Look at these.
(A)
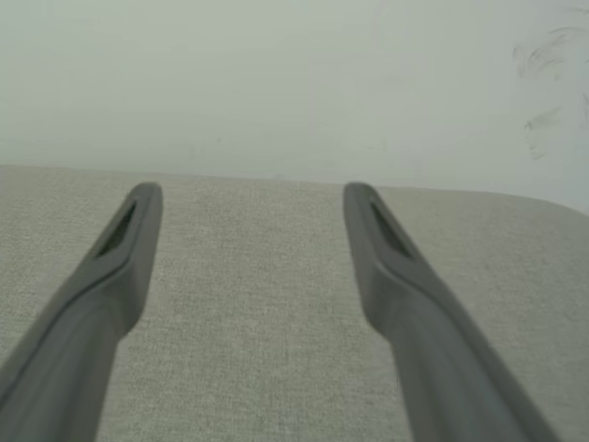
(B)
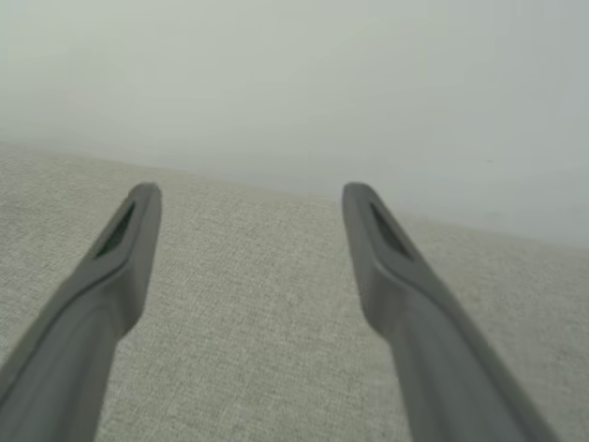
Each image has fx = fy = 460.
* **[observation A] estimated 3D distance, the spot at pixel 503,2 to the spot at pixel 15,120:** 686 mm
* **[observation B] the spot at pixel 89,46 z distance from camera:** 545 mm
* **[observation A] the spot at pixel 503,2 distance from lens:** 563 mm
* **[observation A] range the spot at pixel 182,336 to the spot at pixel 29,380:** 233 mm
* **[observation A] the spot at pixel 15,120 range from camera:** 624 mm
